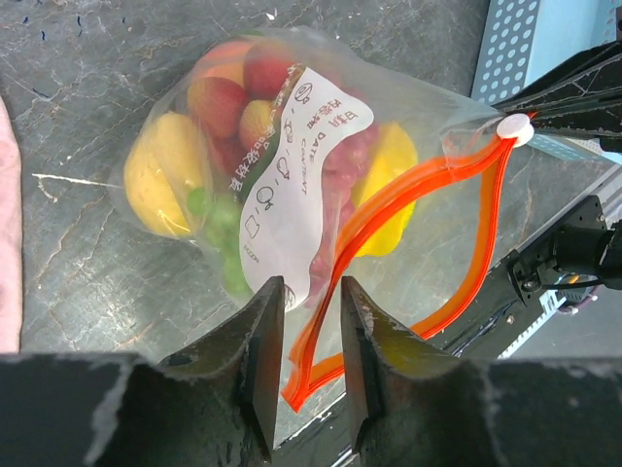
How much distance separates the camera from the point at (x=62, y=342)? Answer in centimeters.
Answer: The picture puts the point at (x=62, y=342) at a depth of 30.1 cm.
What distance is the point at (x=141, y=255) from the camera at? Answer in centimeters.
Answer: The distance between the lens and the point at (x=141, y=255) is 32.0 cm.
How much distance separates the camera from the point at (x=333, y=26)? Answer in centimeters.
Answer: The camera sees the point at (x=333, y=26) at a depth of 37.3 cm.
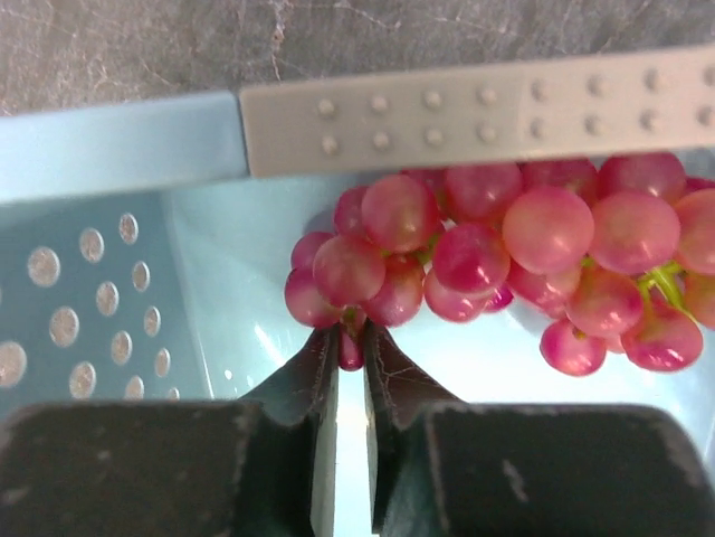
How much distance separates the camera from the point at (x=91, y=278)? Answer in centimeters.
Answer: The picture puts the point at (x=91, y=278) at a depth of 10.8 cm.
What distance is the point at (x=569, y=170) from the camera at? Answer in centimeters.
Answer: The distance between the lens and the point at (x=569, y=170) is 10.7 cm.
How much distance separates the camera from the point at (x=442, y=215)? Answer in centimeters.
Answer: The camera sees the point at (x=442, y=215) at a depth of 12.1 cm.
